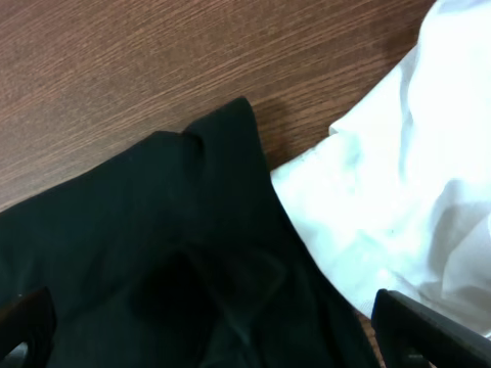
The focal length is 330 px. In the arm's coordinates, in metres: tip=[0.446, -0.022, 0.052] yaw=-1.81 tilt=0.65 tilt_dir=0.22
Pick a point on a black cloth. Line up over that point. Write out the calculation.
Black cloth: pixel (161, 246)
Going straight down, the gripper lands at: (260, 278)
Offset right in the picture ≈ -0.052 m
Offset up in the picture ≈ 0.013 m
Picture right, in the arm's axes = (cos(yaw), sin(yaw)) = (cos(-1.81), sin(-1.81)) = (-0.237, -0.972)
Picture up, in the arm's axes = (-sin(yaw), cos(yaw)) = (0.972, -0.237)
Move = offset right × picture right + offset up × picture up = -0.052 × (-0.237, -0.972) + 0.013 × (0.972, -0.237) = (0.025, 0.047) m
Goal = tip + move = (0.446, -0.022) + (0.025, 0.047) = (0.471, 0.025) m
Length of the move = √(0.025² + 0.047²) = 0.053 m
Lined up before the move (within 0.02 m)? 0.053 ≥ 0.02, so no
